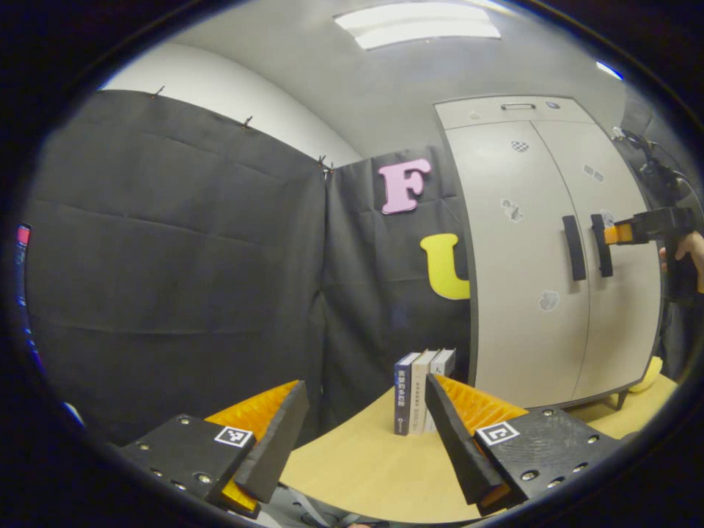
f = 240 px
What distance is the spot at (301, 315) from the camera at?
40.2 inches
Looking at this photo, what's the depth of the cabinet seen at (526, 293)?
15.1 inches
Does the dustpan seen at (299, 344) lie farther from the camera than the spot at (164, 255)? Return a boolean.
Not in frame
